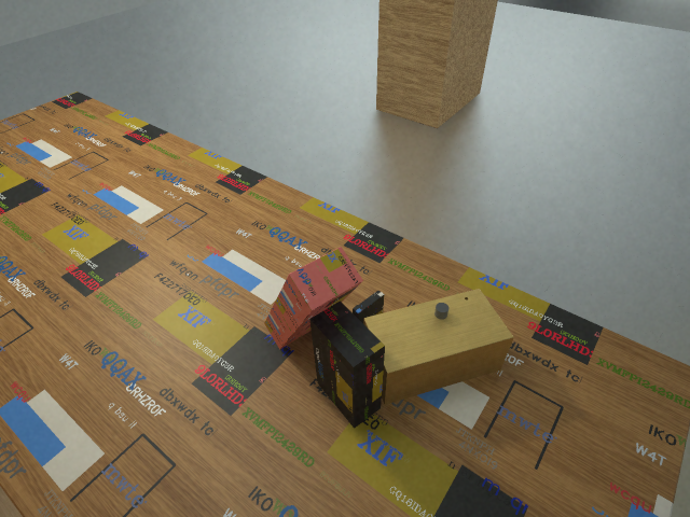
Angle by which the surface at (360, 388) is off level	90 degrees
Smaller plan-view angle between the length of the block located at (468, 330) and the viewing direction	74 degrees
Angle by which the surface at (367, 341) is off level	0 degrees
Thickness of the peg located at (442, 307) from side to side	17 mm
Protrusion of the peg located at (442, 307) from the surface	14 mm
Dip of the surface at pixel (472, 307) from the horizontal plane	0 degrees
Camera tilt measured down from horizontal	44 degrees
